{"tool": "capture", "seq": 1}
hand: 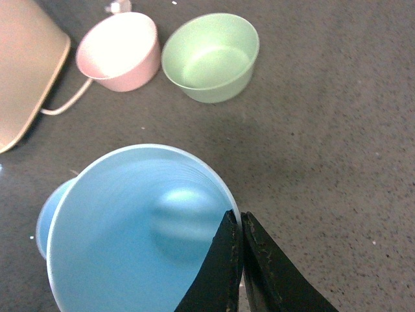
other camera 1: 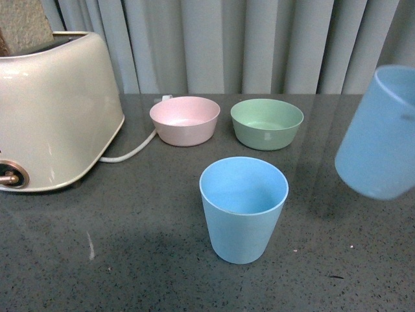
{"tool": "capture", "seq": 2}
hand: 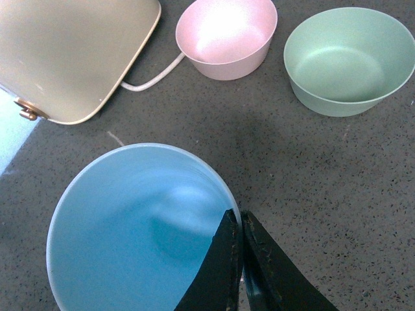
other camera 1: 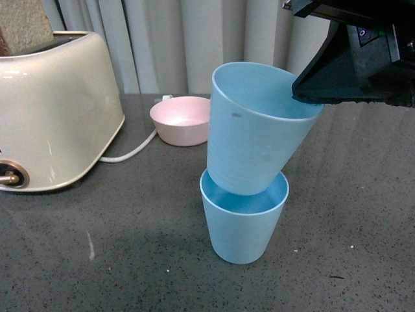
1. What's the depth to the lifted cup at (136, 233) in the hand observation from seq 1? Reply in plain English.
I'd say 15.4 cm.
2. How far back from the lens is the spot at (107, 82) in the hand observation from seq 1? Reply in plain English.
Its depth is about 33.9 cm.
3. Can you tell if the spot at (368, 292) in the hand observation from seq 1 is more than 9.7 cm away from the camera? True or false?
true
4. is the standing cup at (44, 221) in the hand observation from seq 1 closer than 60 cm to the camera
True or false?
true
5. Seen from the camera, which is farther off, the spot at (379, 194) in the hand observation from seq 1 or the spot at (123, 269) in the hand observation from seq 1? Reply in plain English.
The farther one is the spot at (379, 194) in the hand observation from seq 1.
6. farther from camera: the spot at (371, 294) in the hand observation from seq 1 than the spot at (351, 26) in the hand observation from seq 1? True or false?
false
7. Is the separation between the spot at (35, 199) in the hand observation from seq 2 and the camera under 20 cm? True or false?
false
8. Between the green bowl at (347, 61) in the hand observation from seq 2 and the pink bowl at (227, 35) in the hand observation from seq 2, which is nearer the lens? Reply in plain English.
the green bowl
